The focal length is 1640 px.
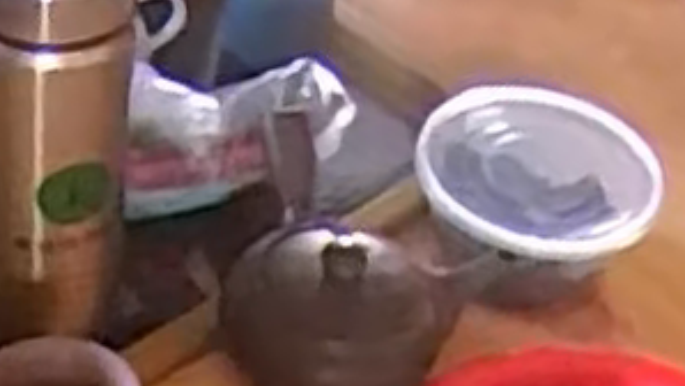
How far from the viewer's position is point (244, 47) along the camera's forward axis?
837mm

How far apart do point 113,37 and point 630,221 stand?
24.6 cm

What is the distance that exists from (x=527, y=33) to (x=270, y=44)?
6.18 inches

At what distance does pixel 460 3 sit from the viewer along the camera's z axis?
911 millimetres

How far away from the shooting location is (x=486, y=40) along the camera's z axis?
89.3 centimetres

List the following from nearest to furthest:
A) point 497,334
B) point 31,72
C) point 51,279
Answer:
point 31,72
point 51,279
point 497,334

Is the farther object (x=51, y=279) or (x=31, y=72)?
(x=51, y=279)

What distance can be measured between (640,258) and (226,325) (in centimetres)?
21.8

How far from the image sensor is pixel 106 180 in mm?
640

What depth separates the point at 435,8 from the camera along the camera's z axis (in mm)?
904

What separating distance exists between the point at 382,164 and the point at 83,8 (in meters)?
0.26

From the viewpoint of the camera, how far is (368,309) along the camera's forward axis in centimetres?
67.2

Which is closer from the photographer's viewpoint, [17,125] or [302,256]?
[17,125]

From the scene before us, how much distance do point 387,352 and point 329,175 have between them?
148 millimetres

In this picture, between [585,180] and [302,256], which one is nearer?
[302,256]

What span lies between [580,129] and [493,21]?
5.91 inches

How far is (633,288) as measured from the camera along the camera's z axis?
0.78m

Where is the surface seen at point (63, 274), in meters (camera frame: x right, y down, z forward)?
(-0.114, 0.034, 0.666)

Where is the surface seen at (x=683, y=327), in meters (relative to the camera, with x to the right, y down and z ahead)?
(0.154, 0.061, 0.762)

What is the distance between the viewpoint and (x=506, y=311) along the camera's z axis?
29.41 inches

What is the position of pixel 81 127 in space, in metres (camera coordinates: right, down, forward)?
(-0.102, -0.026, 0.637)

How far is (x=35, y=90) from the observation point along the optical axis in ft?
1.99

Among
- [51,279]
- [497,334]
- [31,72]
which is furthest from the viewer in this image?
[497,334]
